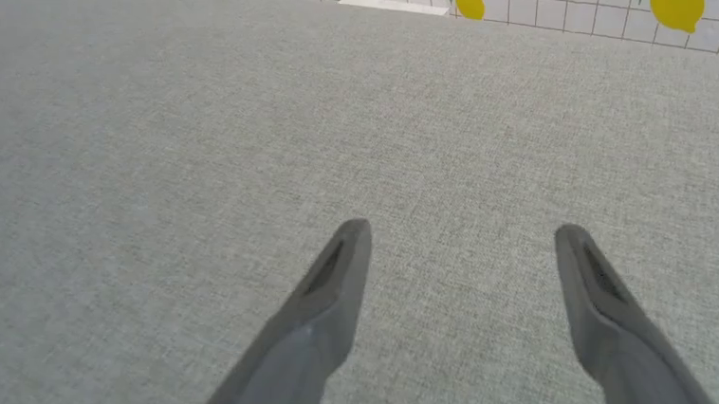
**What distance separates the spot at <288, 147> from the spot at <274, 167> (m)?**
0.014 metres

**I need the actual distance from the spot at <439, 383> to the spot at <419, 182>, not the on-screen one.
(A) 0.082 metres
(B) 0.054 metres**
(A)

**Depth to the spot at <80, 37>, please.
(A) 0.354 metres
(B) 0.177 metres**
(A)

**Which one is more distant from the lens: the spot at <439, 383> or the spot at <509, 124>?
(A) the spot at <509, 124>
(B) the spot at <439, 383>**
(A)

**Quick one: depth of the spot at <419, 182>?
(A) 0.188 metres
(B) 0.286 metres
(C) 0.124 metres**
(A)

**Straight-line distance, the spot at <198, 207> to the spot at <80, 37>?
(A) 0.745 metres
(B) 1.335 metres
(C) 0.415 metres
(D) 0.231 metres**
(D)

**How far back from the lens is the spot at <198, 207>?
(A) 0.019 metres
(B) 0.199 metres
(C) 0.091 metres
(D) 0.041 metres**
(B)

